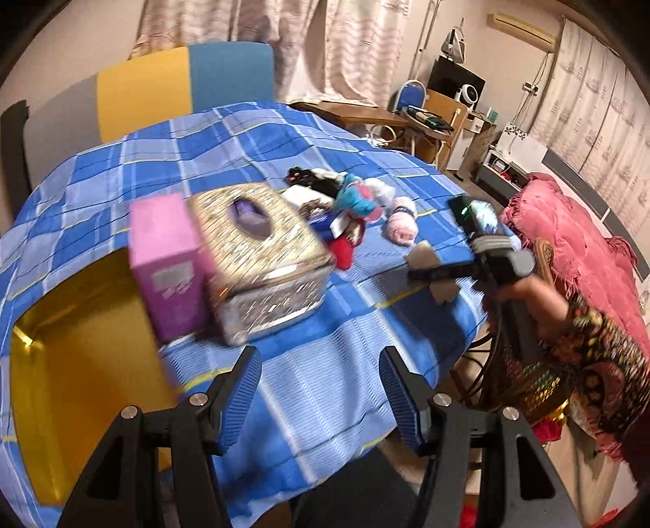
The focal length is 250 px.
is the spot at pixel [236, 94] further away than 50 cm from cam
yes

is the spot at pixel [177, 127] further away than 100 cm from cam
no

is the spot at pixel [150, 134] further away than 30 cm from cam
yes

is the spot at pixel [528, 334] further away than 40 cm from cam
no

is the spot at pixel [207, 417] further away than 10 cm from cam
no

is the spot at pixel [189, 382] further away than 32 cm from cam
no

